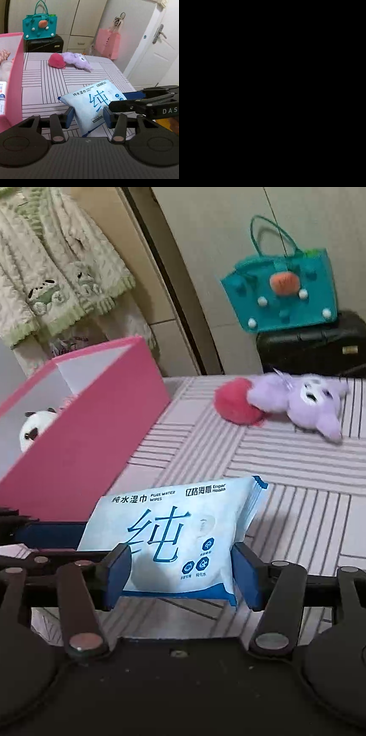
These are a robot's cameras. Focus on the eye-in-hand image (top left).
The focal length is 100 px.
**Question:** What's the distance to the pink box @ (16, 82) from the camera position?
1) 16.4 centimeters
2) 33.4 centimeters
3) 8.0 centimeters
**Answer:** 1

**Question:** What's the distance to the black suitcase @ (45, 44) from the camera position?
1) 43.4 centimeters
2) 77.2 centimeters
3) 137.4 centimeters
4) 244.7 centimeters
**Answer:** 2

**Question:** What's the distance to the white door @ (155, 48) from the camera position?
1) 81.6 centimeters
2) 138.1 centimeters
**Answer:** 1

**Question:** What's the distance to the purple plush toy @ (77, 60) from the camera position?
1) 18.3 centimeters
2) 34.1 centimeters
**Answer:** 2

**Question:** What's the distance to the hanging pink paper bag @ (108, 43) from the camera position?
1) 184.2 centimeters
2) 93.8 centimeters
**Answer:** 2

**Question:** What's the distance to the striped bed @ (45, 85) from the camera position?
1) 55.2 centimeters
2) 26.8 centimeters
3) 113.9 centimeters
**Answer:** 2

